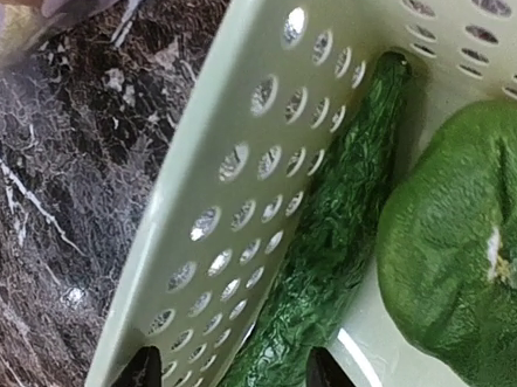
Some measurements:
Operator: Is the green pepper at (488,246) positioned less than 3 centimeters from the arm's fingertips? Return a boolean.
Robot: false
